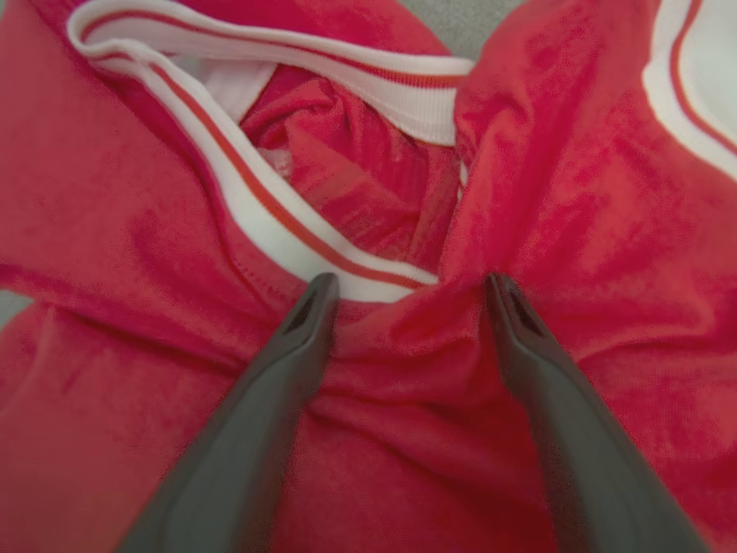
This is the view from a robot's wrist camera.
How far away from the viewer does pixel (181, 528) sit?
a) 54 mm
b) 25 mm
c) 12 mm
a)
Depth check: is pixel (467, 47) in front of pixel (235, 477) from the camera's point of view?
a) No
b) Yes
a)
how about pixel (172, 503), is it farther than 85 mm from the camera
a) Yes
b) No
b)
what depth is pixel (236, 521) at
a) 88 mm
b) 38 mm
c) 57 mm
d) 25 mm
c)
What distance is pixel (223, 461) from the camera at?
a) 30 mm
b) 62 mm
b)
